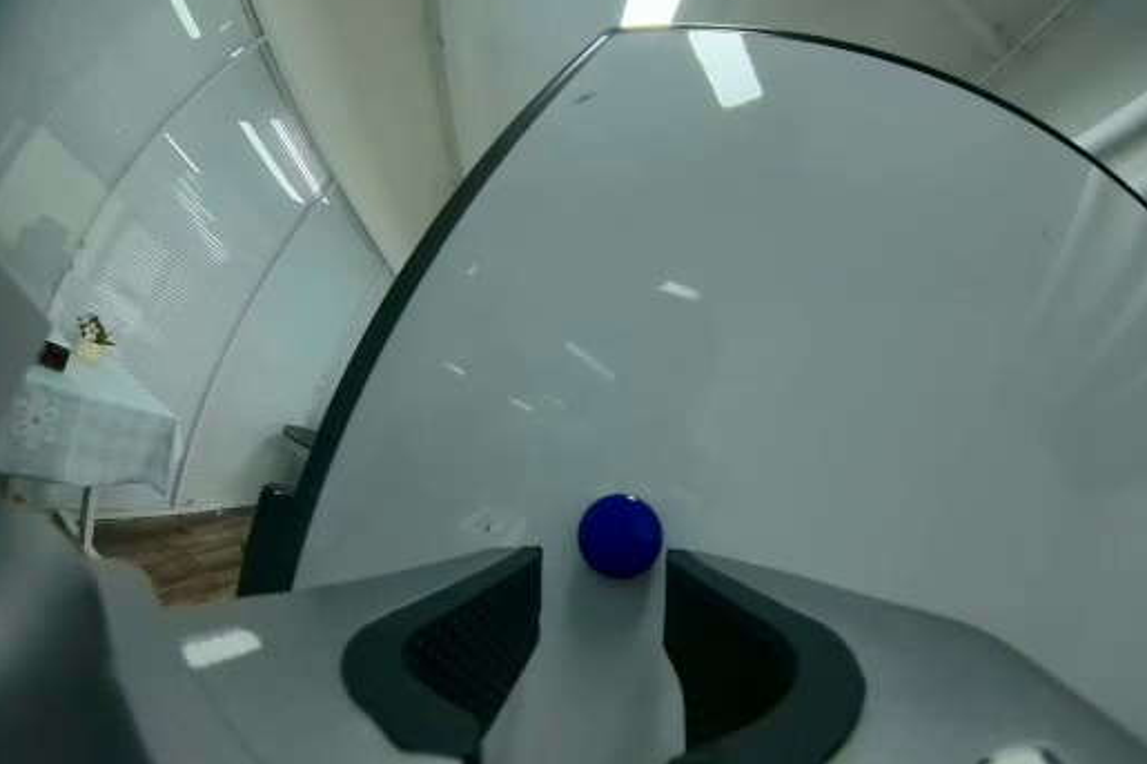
> The magnet — how wide is it in reality (inches)?
Roughly 1.2in
> I want to know how far the magnet is from the camera. Use inches.
Roughly 4.4in
